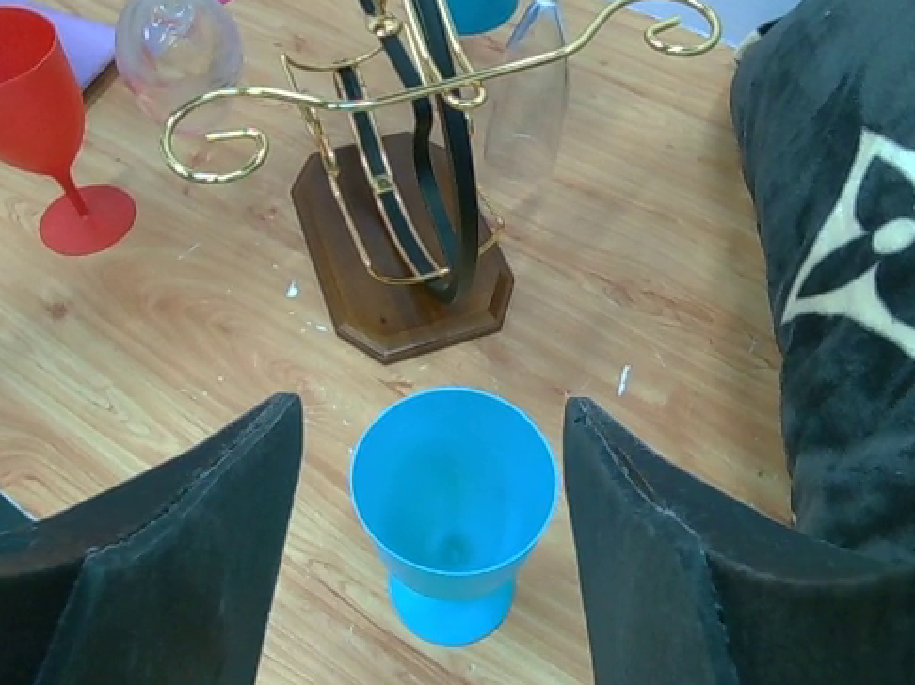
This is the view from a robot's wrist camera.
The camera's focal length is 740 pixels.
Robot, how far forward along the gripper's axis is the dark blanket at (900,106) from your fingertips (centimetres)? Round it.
25 centimeters.
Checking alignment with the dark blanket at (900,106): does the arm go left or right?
Right.
